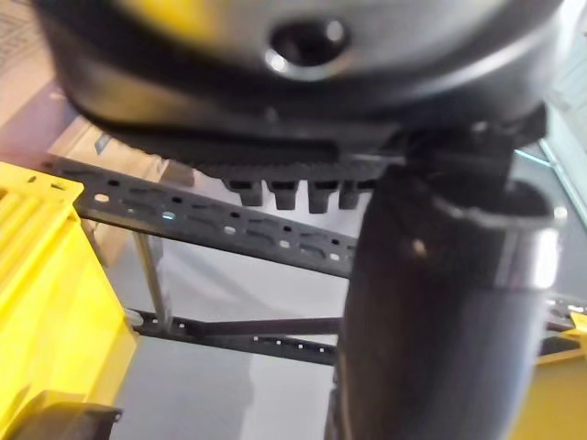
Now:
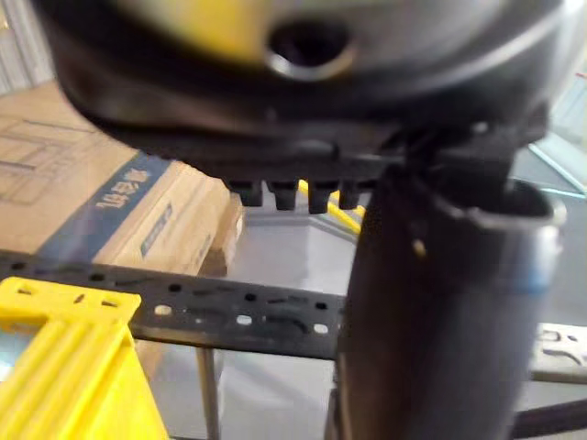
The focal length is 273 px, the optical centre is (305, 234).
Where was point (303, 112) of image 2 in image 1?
on the gripper
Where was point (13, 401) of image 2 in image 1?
out of view
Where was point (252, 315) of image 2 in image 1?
[173, 210]
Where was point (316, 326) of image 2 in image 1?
[227, 226]
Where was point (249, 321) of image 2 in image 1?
[169, 214]
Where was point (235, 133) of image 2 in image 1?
on the gripper
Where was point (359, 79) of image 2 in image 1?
on the gripper
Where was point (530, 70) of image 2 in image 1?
on the gripper
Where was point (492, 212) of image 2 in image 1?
on the gripper
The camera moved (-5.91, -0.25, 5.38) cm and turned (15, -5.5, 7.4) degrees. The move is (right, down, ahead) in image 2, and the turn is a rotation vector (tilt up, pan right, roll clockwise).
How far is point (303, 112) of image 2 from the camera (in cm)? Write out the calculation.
Same point in image 1: it moves with the camera, so can't triangulate
Depth by eye ~ 4.5 cm
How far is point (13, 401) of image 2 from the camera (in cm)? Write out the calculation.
Same point in image 1: out of view, so can't triangulate
Depth by eye ~ 15.2 cm
